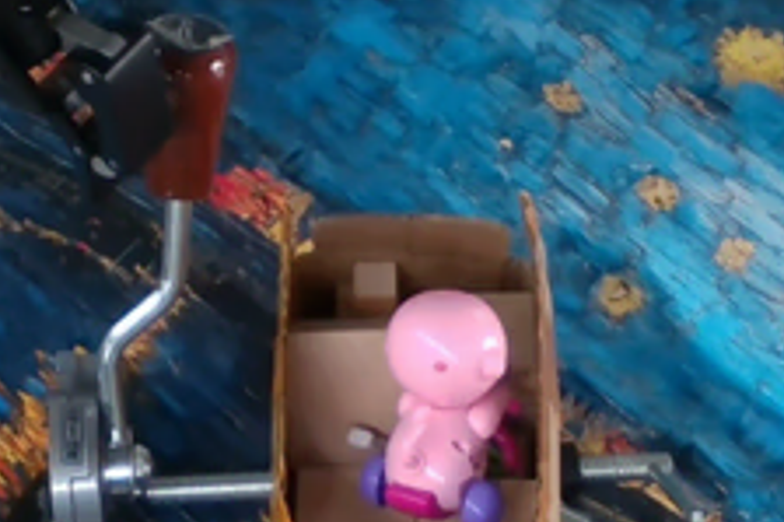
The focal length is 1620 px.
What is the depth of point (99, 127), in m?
0.57
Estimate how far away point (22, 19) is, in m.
0.55
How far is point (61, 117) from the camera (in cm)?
58.2
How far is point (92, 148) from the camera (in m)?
0.59
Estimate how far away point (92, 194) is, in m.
0.62
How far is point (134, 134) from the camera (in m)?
0.58
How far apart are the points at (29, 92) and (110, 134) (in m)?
0.03
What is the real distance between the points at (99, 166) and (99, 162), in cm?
0.3
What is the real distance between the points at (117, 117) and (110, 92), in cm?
1.2
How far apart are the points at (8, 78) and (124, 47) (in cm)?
5.4
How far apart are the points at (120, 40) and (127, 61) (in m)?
0.008
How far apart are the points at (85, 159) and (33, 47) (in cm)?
5.5
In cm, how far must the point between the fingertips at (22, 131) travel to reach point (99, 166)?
6.0
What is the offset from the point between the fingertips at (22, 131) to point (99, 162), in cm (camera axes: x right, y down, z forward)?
3.7, 1.6, -4.6
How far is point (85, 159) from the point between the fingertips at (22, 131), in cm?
6.6
